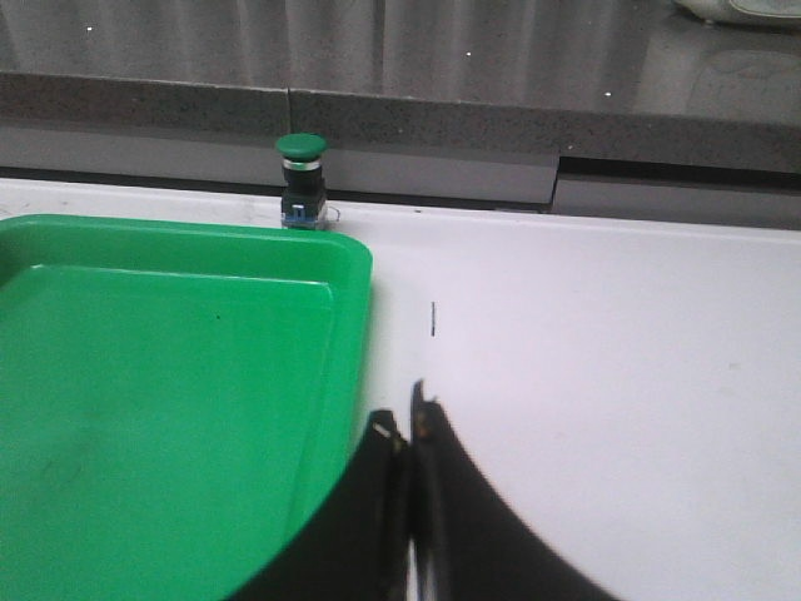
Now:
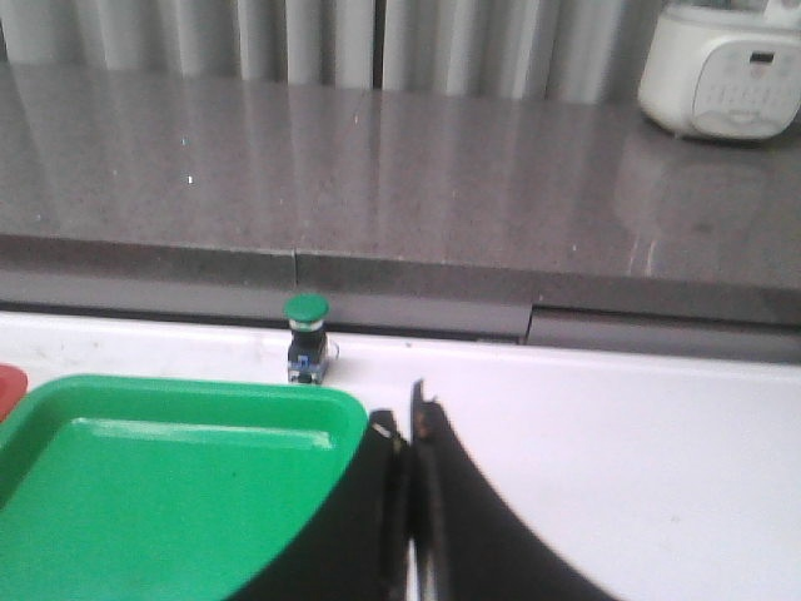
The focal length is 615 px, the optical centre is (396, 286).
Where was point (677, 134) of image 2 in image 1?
[708, 20]
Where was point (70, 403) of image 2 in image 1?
[29, 246]
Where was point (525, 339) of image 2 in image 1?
[549, 208]
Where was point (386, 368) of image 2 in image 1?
[393, 229]
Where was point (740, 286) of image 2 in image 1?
[799, 129]
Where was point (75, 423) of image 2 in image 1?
[35, 269]
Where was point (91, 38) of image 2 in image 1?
out of view
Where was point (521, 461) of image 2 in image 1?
[550, 312]
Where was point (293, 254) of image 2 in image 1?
[286, 92]
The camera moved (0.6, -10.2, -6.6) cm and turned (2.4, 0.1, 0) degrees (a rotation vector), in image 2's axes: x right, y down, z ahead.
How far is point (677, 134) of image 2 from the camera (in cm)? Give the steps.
Match in image 1: (708, 20)
Lens distortion: small
Without the rotation = (708, 20) rotated by (-2.4, -0.1, 0) degrees = (701, 50)
Parallax in y = 50 − 134 = -84 px
Pixels from centre = 50 − 286 = -236 px
Depth = (focal length × move down − pixels from centre × move ahead) ÷ parallax = (615 × (-10.2) − (-236) × (-6.6)) ÷ (-84) = (-6273 − 1557.6) ÷ (-84) = -7830.6 ÷ (-84) = 93.2 cm
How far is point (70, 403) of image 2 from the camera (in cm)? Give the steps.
Match in image 1: (29, 246)
Lens distortion: small
Without the rotation = (29, 246) rotated by (-2.4, -0.1, 0) degrees = (28, 272)
Parallax in y = 272 − 403 = -131 px
Pixels from centre = 272 − 286 = -14 px
Depth = (focal length × move down − pixels from centre × move ahead) ÷ parallax = (615 × (-10.2) − (-14) × (-6.6)) ÷ (-131) = (-6273 − 92.4) ÷ (-131) = -6365.4 ÷ (-131) = 48.6 cm
